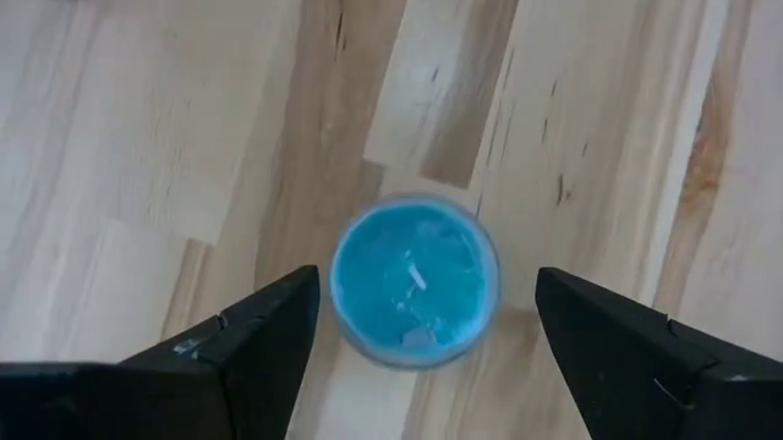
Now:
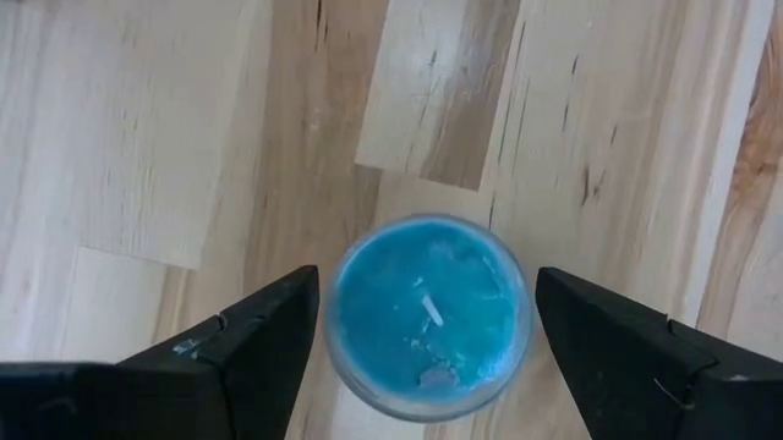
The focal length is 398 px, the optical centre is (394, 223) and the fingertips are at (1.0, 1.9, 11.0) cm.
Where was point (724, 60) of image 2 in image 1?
[677, 93]
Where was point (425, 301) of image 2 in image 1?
[411, 270]
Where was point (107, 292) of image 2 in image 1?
[131, 261]
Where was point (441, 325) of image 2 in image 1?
[423, 291]
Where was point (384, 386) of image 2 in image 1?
[373, 340]
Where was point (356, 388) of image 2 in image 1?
[350, 338]
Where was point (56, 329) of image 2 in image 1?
[80, 295]
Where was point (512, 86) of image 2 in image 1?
[500, 102]
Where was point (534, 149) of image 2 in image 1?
[517, 156]
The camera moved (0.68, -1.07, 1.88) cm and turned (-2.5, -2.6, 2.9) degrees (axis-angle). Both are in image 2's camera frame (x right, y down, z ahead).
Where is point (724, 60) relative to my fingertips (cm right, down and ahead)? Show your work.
In image 1: (677, 93)
Lens distortion: small
Without the rotation = (677, 93) rotated by (2.5, 2.6, -2.9) degrees = (702, 53)
Shift in x = 702 − 724 = -22 px
Pixels from centre = 702 − 394 = 308 px
Depth = (focal length × move right − pixels from centre × move ahead) ÷ shift = (398 × 0.68 − 308 × 1.88) ÷ (-22) = (270.64 − 579.04) ÷ (-22) = -308.4 ÷ (-22) = 14.0 cm
Right of the camera ≈ 11.8 cm
Down from the camera ≈ -5.8 cm
From the fingertips = (right, down, depth) − fingertips = (11.8, -5.8, 14.0) − (1.0, 1.9, 11.0) = (10.8, -7.7, 3.0) cm
Is that point where the fingertips would close? no
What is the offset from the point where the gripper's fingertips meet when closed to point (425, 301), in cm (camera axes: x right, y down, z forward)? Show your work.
In image 1: (411, 270)
Lens distortion: small
Without the rotation = (411, 270) rotated by (2.5, 2.6, -2.9) degrees = (431, 251)
Shift in y = 251 − 301 = -50 px
Pixels from centre = 251 − 223 = 28 px
Depth = (focal length × move down − pixels from centre × move ahead) ÷ shift = (398 × (-1.07) − 28 × 1.88) ÷ (-50) = (-425.86 − 52.64) ÷ (-50) = -478.5 ÷ (-50) = 9.6 cm
Right of the camera = (x − centre x) × depth ÷ focal length = (425 − 394) × 9.6 ÷ 398 = 0.7 cm
Down from the camera = (y − centre y) × depth ÷ focal length = (301 − 223) × 9.6 ÷ 398 = 1.9 cm
From the fingertips = (right, down, depth) − fingertips = (0.7, 1.9, 9.6) − (1.0, 1.9, 11.0) = (-0.3, 0.0, -1.4) cm
Is that point where the fingertips would close? yes
